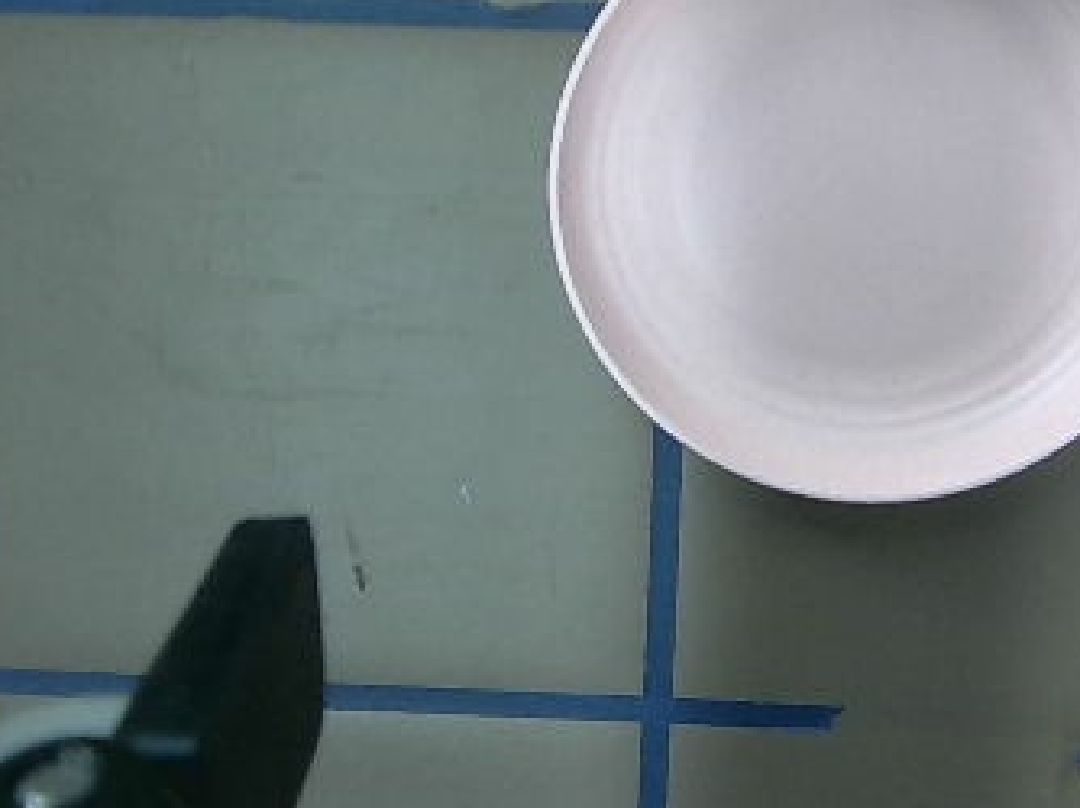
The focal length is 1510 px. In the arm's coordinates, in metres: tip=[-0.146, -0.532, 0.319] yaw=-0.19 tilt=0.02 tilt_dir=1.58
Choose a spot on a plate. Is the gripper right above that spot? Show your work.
Plate: pixel (881, 163)
Going straight down, the gripper lands at: (724, 123)
Gap right in the picture ≈ 0.049 m
Gap up in the picture ≈ -0.013 m
Picture right, in the arm's axes = (cos(yaw), sin(yaw)) = (cos(-0.19), sin(-0.19)) = (0.982, -0.189)
Picture up, in the arm's axes = (-sin(yaw), cos(yaw)) = (0.189, 0.982)
Move = gap right × picture right + gap up × picture up = 0.049 × (0.982, -0.189) + (-0.013) × (0.189, 0.982) = (0.046, -0.022) m
Target = tip + move = (-0.146, -0.532) + (0.046, -0.022) = (-0.100, -0.554) m
Distance to move = √(0.046² + (-0.022)²) = 0.051 m
Lined up (within 0.02 m)? 0.051 ≥ 0.02, so no
